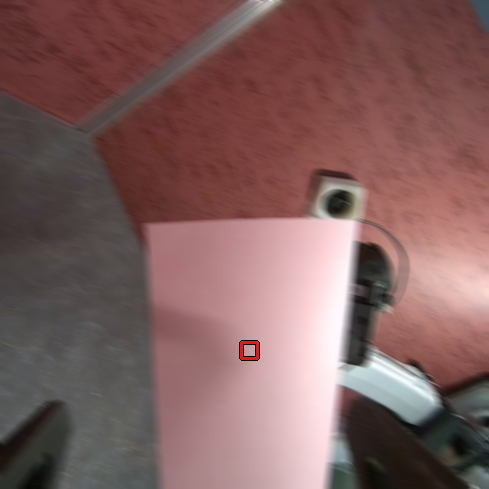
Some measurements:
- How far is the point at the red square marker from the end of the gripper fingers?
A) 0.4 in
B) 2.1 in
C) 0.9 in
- C
